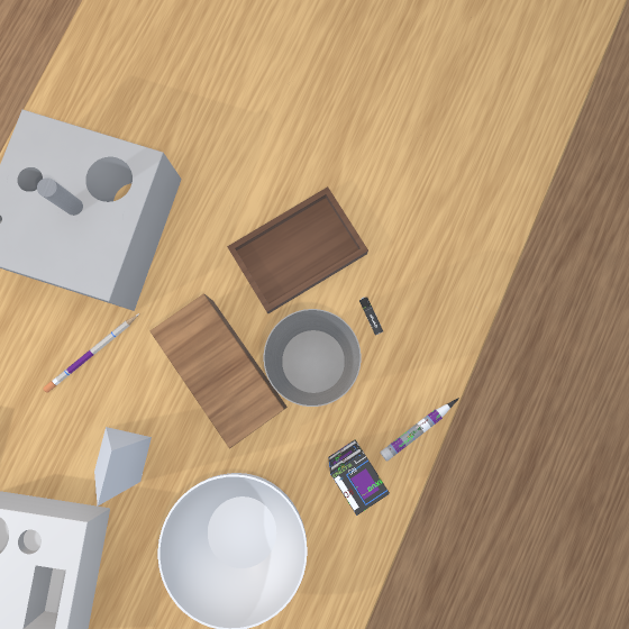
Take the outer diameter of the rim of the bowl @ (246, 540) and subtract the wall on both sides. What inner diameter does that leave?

14.1cm

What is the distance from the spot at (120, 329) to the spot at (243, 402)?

17.4cm

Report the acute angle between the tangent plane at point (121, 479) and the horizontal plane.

90 deg

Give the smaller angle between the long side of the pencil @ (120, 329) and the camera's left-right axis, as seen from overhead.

40 deg

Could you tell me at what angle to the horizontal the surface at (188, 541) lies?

53 deg

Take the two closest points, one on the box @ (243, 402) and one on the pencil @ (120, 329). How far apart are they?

3.7cm

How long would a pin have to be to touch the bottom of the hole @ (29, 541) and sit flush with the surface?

1.0cm

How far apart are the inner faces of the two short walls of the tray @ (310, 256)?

12.1cm

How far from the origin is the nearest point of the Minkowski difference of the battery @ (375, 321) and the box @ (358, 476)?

11.9cm

